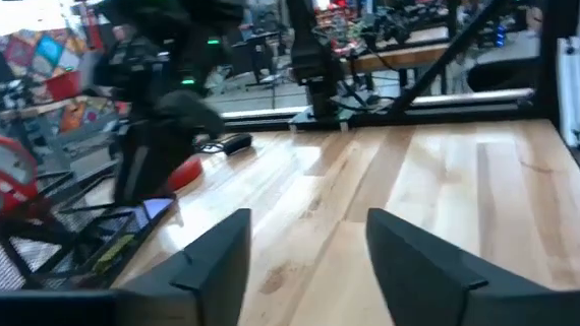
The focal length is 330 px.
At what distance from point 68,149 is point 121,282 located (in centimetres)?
380.4

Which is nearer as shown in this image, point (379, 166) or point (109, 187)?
point (379, 166)

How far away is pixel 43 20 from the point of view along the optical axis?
3572 mm

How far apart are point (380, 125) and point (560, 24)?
0.917 feet

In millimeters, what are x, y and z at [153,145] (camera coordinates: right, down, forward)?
(-129, -16, 307)

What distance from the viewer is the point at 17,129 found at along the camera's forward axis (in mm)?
3367

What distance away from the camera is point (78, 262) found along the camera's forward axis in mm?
346

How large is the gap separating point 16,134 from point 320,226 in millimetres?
4235

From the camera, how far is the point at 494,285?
6.0 cm

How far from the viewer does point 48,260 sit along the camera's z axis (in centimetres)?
32.3

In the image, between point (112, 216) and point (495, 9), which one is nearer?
point (112, 216)

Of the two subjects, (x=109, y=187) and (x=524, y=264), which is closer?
(x=524, y=264)

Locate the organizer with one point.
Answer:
[53, 241]

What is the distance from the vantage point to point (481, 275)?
0.063 meters

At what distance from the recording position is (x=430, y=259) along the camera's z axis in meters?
0.071

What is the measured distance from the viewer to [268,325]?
0.242 m

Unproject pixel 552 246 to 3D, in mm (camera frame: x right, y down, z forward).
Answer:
(207, 66, 261)

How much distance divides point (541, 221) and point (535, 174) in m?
0.095
